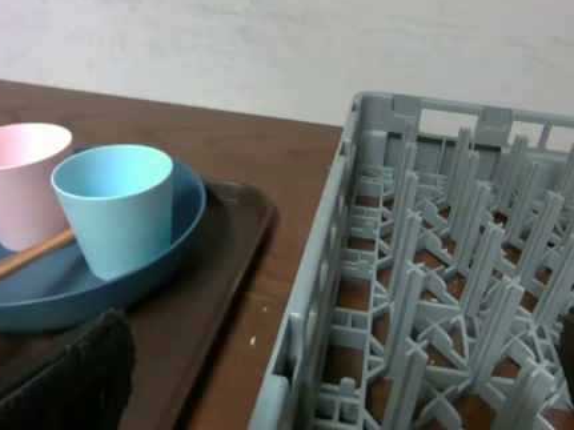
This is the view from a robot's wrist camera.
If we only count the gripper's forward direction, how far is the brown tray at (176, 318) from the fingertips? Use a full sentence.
To be level with the brown tray, the gripper must still advance 16.5cm.
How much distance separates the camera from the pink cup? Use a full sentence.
In this image, the depth of the pink cup is roughly 29.8cm.
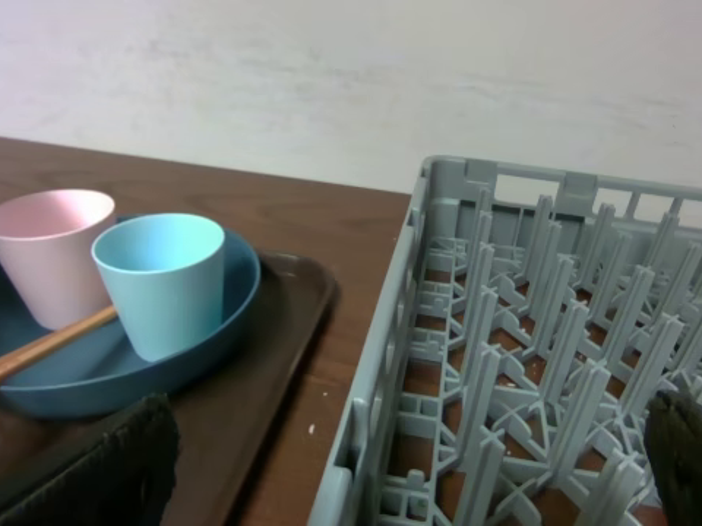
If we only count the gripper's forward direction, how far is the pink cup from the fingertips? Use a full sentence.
To be level with the pink cup, the gripper must still advance 25.2cm.
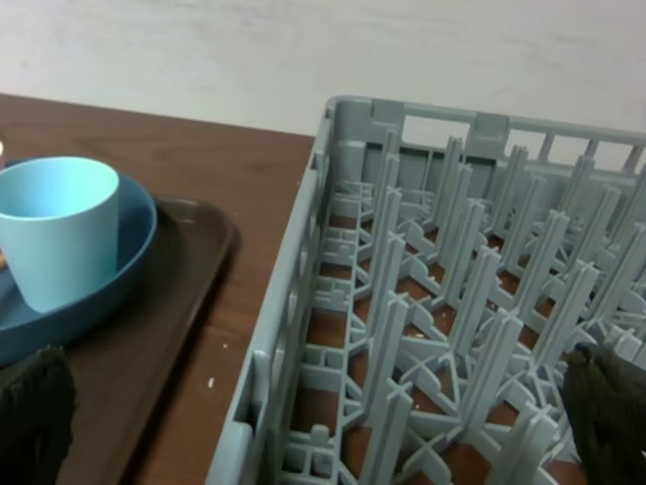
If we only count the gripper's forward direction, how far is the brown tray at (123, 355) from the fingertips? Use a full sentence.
To be level with the brown tray, the gripper must still advance 16.6cm.
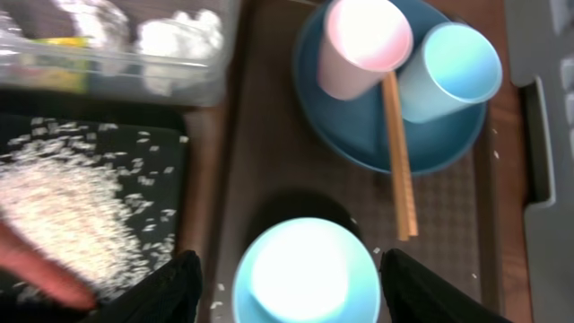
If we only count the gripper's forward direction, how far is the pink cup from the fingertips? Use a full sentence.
To be level with the pink cup, the gripper must still advance 20.8cm.
